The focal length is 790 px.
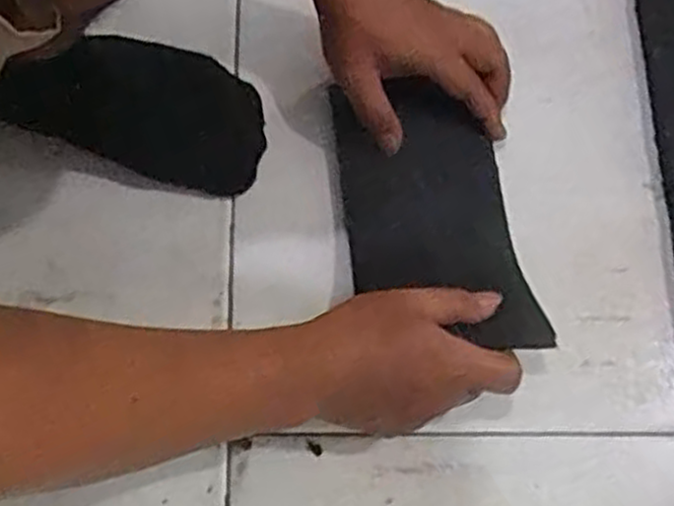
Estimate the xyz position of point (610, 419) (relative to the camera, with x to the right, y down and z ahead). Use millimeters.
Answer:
(172, 105, 508)

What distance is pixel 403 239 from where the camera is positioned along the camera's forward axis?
529 millimetres

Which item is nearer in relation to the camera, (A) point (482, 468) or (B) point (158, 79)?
(A) point (482, 468)

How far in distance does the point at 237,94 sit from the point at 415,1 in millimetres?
138

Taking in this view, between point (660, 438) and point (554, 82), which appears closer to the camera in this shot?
point (660, 438)

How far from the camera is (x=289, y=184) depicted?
1.805ft

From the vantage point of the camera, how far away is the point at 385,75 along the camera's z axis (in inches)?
20.68

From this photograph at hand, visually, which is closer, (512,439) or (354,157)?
(512,439)

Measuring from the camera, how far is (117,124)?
545 millimetres

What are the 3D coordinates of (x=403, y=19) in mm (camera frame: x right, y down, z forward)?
(44, -156, 532)

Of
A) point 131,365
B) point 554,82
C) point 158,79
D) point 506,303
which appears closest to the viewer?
point 131,365

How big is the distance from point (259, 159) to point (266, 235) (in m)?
0.06

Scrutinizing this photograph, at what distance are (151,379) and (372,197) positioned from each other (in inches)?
9.85

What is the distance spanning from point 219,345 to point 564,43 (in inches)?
15.82

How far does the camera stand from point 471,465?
1.632 feet

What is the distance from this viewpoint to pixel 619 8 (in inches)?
24.20

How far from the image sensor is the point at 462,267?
0.51 metres

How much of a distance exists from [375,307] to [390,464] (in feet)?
0.40

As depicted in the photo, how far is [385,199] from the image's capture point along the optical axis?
1.771 ft

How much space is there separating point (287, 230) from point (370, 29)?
0.15 meters

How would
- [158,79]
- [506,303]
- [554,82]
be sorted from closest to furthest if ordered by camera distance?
[506,303] → [158,79] → [554,82]

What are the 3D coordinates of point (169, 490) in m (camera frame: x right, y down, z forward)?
(-0.105, 0.149, 0.486)

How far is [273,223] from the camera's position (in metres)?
0.54
